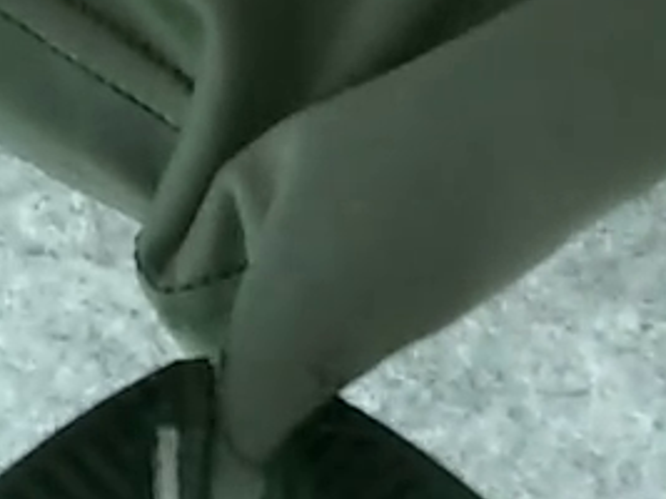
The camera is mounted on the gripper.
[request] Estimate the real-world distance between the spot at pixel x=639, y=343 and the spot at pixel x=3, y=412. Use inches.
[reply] 3.5 inches.
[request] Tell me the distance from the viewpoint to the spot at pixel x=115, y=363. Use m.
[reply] 0.153 meters.
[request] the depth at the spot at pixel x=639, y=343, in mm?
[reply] 162 millimeters.
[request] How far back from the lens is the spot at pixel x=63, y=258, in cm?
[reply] 14.4 centimeters.
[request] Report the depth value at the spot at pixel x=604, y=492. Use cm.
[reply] 17.3 centimeters.
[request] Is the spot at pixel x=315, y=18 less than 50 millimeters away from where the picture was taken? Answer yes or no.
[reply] No.
